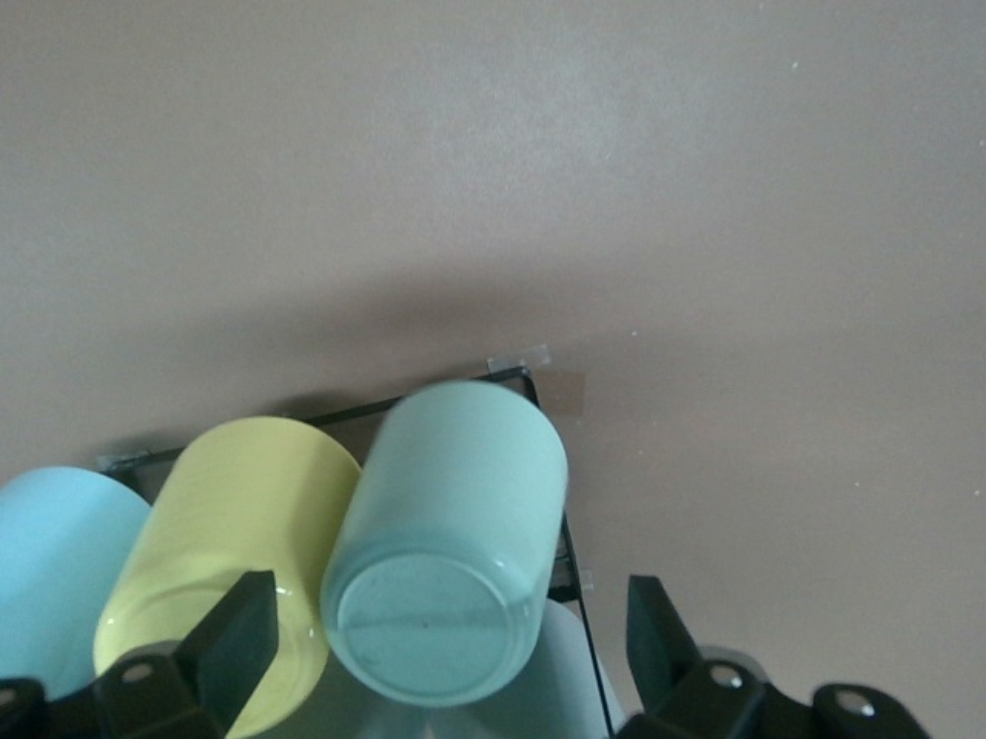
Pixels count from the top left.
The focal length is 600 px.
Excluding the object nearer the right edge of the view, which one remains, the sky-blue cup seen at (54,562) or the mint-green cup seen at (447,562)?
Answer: the sky-blue cup
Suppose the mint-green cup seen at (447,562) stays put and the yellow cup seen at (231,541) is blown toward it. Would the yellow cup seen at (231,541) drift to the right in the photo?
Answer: yes
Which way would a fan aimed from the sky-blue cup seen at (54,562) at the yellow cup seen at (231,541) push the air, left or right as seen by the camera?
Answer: right
